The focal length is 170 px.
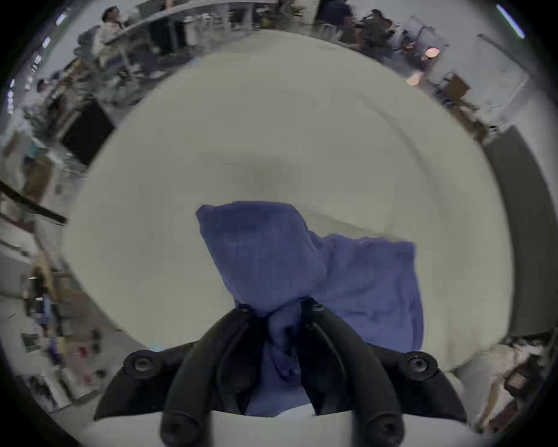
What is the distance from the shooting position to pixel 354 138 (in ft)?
1.013

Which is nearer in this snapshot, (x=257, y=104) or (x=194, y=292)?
(x=194, y=292)

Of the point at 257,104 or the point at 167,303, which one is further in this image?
the point at 257,104

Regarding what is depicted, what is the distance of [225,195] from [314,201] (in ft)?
0.453

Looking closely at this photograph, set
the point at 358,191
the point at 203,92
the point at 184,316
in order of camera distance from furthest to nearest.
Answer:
the point at 203,92, the point at 358,191, the point at 184,316

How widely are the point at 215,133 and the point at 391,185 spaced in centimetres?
36.1

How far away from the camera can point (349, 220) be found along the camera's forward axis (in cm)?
25.0

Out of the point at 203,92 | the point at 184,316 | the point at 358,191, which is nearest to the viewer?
the point at 184,316

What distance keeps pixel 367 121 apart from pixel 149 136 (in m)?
0.530

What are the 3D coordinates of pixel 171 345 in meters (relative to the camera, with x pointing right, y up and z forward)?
(-0.164, -0.185, 0.181)

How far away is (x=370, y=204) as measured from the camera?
0.855 ft

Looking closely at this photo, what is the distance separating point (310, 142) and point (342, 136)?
0.255 feet

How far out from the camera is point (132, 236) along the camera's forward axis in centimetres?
22.5

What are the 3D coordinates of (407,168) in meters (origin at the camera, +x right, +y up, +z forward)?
(0.284, 0.121, 0.295)

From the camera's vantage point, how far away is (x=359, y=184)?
272 millimetres

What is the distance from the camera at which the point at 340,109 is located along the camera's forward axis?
1.114 feet

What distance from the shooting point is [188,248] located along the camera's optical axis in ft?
0.746

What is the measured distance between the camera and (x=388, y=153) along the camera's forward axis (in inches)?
11.96

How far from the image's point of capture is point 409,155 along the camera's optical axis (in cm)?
31.1

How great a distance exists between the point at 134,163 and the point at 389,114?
2.214 ft

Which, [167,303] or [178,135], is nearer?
[167,303]

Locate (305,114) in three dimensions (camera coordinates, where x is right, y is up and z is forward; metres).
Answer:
(0.057, 0.240, 0.323)

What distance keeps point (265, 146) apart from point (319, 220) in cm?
16.4
